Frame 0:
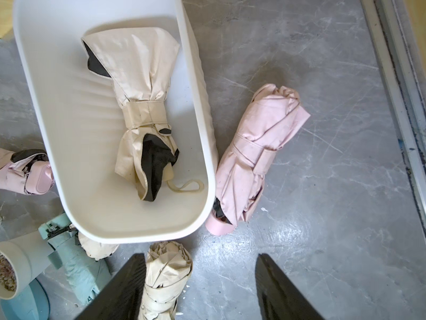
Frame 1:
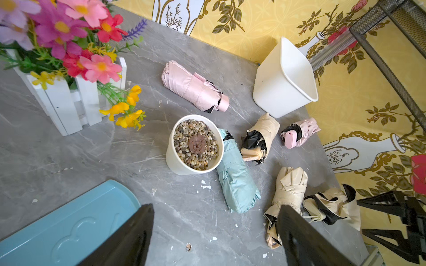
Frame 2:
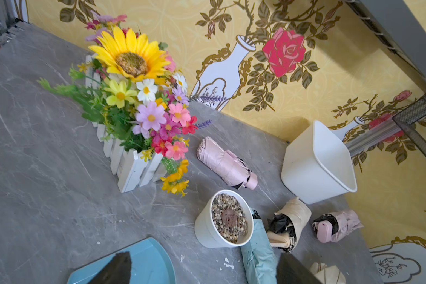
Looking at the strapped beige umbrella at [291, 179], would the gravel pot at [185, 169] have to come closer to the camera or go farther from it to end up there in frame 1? farther
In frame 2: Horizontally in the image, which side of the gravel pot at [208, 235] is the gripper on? left
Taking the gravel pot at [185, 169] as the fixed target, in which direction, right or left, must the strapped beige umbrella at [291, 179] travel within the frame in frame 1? left
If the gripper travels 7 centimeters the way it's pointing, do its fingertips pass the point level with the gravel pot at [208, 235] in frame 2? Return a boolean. False
